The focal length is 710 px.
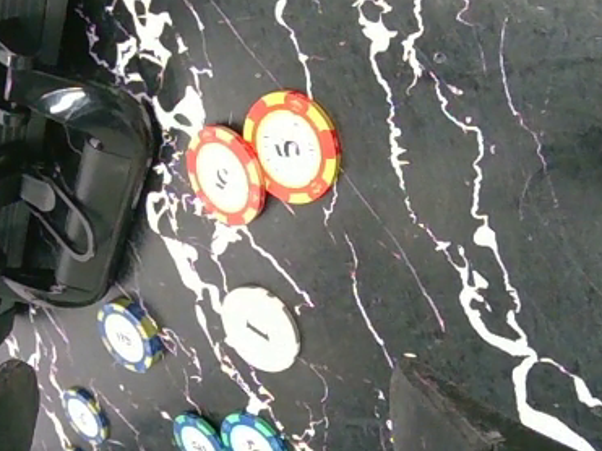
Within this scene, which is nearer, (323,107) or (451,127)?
(451,127)

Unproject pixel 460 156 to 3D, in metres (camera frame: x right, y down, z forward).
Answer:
(0.047, -0.020, 0.218)

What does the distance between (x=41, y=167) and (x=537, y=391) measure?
0.221 metres

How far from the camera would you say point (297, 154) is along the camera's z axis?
0.819 ft

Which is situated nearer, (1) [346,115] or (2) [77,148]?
(1) [346,115]

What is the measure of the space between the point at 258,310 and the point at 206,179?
0.191ft

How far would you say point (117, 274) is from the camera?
346mm

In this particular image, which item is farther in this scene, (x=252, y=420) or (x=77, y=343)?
(x=77, y=343)

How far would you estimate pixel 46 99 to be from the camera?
0.264 metres

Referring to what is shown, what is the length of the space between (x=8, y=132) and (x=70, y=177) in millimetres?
45

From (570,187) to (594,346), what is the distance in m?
0.050

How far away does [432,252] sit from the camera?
0.772 feet

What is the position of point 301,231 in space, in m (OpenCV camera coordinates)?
(0.000, 0.003, 0.266)

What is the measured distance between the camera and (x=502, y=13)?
0.196m

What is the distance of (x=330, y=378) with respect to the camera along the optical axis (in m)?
0.285

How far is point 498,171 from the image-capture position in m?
0.212

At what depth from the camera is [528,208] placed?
0.693ft

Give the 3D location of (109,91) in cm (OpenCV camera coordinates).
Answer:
(-7.3, -5.1, 26.9)

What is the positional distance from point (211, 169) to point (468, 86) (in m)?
0.107

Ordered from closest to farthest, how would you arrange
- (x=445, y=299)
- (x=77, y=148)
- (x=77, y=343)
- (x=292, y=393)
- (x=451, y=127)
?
(x=451, y=127) < (x=445, y=299) < (x=292, y=393) < (x=77, y=148) < (x=77, y=343)

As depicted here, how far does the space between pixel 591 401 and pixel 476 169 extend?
0.081m

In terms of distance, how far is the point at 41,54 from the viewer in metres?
0.283

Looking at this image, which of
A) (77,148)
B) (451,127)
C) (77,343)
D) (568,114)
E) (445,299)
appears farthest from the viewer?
(77,343)
